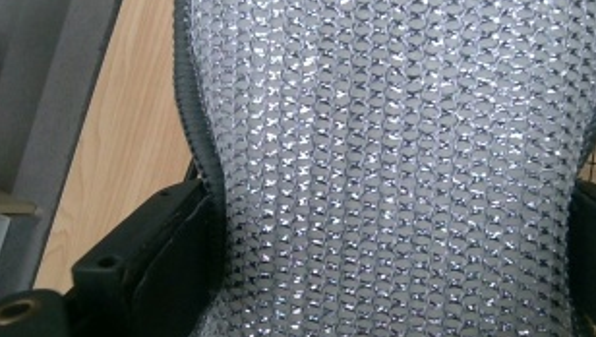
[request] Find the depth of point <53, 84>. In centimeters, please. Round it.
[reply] That's 135 centimeters.
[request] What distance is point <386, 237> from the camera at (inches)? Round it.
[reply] Roughly 3 inches.
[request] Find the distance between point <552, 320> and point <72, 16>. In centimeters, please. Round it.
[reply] They're about 155 centimeters apart.
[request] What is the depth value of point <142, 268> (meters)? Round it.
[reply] It's roughly 0.07 meters from the lens.
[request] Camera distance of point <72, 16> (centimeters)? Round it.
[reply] Estimated at 135 centimeters.
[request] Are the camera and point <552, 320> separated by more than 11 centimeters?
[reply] No
